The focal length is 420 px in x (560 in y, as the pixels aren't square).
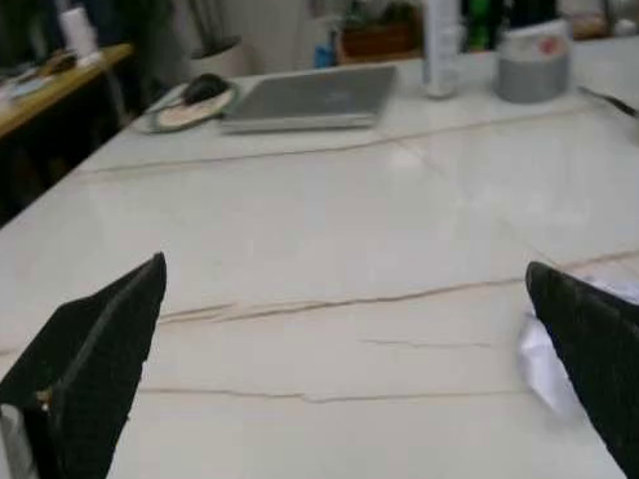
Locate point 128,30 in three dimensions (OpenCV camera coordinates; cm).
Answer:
(-128.6, -105.4, 278.3)

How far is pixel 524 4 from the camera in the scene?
33.62 inches

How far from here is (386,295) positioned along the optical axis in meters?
0.429

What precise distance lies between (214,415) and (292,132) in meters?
0.467

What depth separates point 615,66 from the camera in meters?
0.675

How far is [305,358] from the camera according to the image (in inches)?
15.48

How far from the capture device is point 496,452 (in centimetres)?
29.9

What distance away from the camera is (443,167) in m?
0.575

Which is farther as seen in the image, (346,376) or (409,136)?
(409,136)

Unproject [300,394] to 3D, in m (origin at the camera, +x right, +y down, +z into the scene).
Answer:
(-0.017, 0.103, 0.366)

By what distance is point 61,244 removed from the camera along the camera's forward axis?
650 millimetres

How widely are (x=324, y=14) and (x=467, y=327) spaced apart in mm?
1831

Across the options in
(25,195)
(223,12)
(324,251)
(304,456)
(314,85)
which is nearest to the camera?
(304,456)

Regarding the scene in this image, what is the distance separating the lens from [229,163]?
721mm

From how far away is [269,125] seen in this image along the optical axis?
0.769 m

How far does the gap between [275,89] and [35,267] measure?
0.507 metres

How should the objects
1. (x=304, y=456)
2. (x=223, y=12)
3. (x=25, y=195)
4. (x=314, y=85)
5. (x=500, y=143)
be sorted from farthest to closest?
1. (x=223, y=12)
2. (x=25, y=195)
3. (x=314, y=85)
4. (x=500, y=143)
5. (x=304, y=456)

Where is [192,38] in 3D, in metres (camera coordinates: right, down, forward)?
(-0.898, -1.068, 2.957)

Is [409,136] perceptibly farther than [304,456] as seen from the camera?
Yes

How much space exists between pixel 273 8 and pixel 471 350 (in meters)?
2.642

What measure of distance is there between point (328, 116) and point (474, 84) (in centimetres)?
25.3

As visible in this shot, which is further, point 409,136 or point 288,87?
point 288,87

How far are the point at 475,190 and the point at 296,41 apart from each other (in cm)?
240.7
